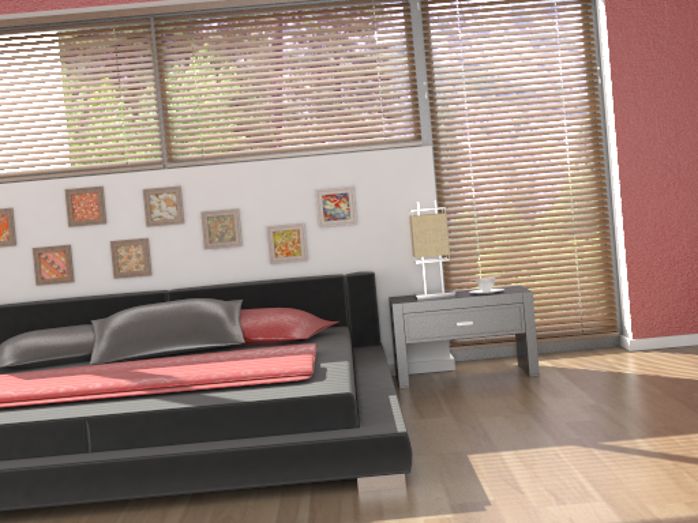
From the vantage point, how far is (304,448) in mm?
3997

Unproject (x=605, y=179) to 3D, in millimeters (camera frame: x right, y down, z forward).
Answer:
(1424, -457, 6679)

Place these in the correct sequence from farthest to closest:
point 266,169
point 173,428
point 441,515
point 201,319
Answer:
point 266,169 > point 201,319 > point 173,428 > point 441,515

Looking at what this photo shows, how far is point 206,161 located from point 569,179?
6.59ft

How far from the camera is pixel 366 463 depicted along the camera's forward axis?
13.1 feet

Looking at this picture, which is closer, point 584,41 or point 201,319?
point 201,319

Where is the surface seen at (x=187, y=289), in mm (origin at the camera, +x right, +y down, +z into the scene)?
(-833, 143, 6248)

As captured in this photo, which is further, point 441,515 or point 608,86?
point 608,86

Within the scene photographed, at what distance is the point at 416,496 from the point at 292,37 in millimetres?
3472

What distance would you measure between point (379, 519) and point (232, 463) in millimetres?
589

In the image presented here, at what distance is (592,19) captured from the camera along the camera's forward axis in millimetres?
6637

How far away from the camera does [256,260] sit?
253 inches

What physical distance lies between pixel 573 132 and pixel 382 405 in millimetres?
2768

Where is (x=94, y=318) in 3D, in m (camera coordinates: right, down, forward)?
(-1.31, 0.29, 6.24)

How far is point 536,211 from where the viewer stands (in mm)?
6676

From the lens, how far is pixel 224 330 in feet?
18.5

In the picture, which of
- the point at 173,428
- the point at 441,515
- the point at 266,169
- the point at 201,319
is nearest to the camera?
the point at 441,515

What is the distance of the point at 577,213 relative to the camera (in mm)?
6688

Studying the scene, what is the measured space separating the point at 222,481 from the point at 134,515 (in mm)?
308

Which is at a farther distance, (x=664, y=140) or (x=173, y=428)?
(x=664, y=140)

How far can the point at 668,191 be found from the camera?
651 centimetres

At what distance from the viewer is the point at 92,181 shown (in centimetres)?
638

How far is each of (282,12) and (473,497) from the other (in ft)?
12.0
